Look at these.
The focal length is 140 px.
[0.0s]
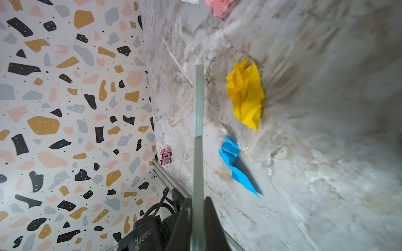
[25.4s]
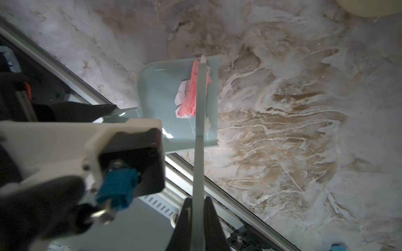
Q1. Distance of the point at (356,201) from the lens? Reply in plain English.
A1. From the viewpoint of this photo, the point at (356,201) is 25.5 cm away.

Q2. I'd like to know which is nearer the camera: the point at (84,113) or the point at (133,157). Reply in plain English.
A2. In the comparison between the point at (84,113) and the point at (133,157), the closer to the camera is the point at (133,157).

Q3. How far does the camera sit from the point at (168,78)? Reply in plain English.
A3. The depth of the point at (168,78) is 20.0 cm.

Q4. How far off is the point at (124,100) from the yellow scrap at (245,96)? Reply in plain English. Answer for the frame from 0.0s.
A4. Measured point to point, the yellow scrap at (245,96) and the point at (124,100) are 48.8 cm apart.

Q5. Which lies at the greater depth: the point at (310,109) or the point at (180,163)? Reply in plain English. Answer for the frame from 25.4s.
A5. Between the point at (180,163) and the point at (310,109), the one that lies farther from the camera is the point at (180,163).

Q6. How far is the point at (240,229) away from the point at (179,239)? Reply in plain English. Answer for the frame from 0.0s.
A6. The vector from the point at (240,229) to the point at (179,239) has a length of 20.3 cm.

